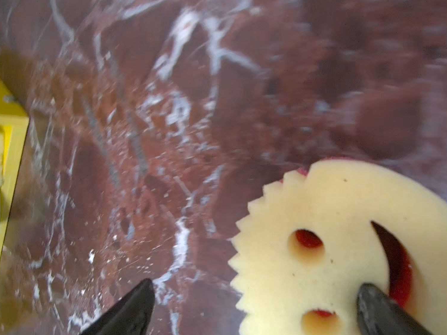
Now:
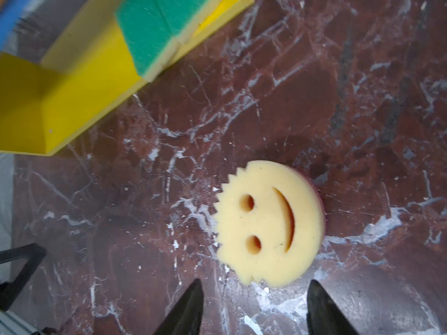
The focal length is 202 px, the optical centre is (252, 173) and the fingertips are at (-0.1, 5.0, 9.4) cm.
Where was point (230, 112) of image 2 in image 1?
[59, 217]
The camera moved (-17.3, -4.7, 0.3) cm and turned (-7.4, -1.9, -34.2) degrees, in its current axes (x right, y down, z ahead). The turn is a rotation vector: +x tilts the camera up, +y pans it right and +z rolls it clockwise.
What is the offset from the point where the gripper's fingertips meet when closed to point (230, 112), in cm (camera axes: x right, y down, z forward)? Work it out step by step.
Match in image 1: (59, 217)
Lens distortion: small
With the camera's turn undone = (59, 217) rotated by (7.4, 1.9, 34.2) degrees = (84, 79)
Shift in x = 84 − 230 = -146 px
Pixels from centre = 84 − 252 = -168 px
Depth = (focal length × move right − pixels from centre × move ahead) ÷ shift = (202 × (-17.3) − (-168) × 0.3) ÷ (-146) = (-3494.6 − (-50.4)) ÷ (-146) = -3444.2 ÷ (-146) = 23.6 cm
Right of the camera ≈ -2.5 cm
Down from the camera ≈ -6.7 cm
Offset = (right, down, depth) − fingertips = (-2.5, -6.7, 23.6) − (-0.1, 5.0, 9.4) = (-2.4, -11.7, 14.2) cm
Would closing now pinch that exact spot? no
